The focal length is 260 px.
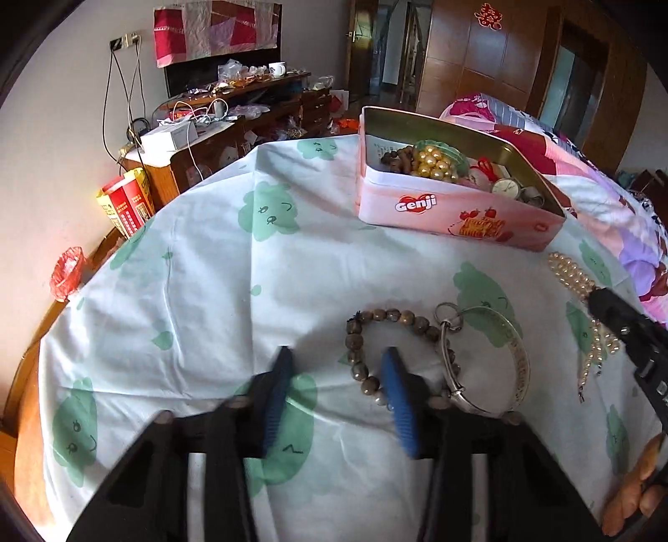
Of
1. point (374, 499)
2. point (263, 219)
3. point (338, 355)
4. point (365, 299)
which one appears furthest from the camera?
point (263, 219)

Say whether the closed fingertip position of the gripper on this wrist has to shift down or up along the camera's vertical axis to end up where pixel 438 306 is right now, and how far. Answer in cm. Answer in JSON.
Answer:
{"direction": "up", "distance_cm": 2.3}

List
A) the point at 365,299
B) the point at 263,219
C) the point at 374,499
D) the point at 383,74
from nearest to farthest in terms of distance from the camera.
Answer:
the point at 374,499
the point at 365,299
the point at 263,219
the point at 383,74

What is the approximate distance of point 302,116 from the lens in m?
1.418

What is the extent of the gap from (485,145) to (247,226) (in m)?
0.301

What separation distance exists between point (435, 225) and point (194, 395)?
200 mm

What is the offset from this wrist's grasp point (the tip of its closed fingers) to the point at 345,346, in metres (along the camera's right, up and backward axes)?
(0.005, 0.004, -0.002)

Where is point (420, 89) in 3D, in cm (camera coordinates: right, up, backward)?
(96.0, 228.3, -217.7)

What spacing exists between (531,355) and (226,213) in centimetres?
24.6

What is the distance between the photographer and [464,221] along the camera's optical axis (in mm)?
182

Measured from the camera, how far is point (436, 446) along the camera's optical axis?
0.061 m

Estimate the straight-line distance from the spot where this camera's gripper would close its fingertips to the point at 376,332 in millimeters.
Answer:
26

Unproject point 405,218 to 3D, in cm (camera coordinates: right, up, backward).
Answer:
(5.3, 5.3, -18.7)

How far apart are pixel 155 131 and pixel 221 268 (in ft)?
3.480

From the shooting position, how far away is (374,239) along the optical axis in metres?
0.180

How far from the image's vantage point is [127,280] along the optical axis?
0.137 meters

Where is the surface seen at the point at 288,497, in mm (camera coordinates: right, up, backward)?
(-21, -93, -84)

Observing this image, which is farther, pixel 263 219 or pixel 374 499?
pixel 263 219

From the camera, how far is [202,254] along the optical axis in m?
0.156

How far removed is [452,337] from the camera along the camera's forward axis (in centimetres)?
13.9

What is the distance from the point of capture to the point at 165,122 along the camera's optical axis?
0.785m

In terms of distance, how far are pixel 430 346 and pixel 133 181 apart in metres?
1.235

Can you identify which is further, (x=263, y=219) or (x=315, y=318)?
(x=263, y=219)

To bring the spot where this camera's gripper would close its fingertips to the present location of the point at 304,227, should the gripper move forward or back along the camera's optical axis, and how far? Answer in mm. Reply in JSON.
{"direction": "forward", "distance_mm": 46}

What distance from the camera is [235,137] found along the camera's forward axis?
1.007 m

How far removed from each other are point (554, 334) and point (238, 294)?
22.6cm

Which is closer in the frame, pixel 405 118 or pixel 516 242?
pixel 516 242
